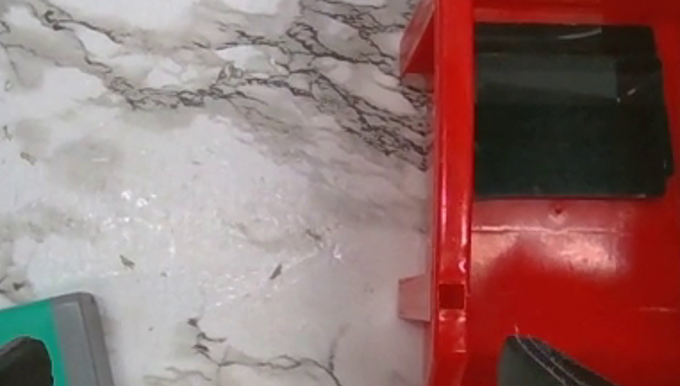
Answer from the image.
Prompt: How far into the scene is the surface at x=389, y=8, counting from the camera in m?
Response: The surface at x=389, y=8 lies at roughly 0.304 metres from the camera.

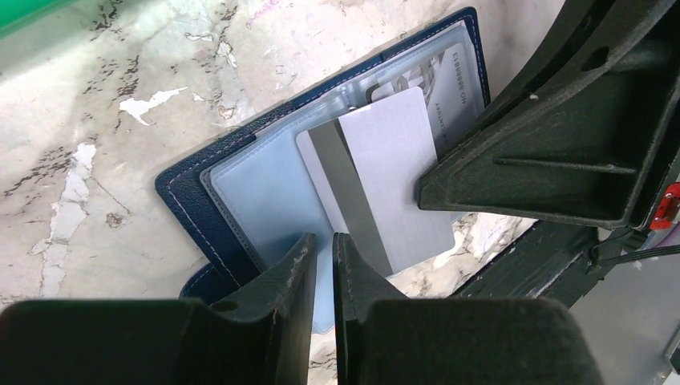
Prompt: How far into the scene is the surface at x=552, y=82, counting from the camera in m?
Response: The surface at x=552, y=82 lies at roughly 0.127 metres from the camera.

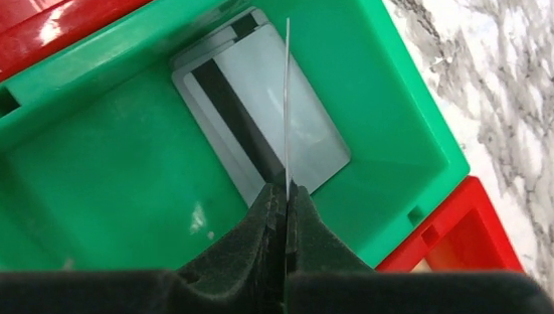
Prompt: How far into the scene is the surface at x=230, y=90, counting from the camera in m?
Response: The surface at x=230, y=90 lies at roughly 0.212 metres from the camera.

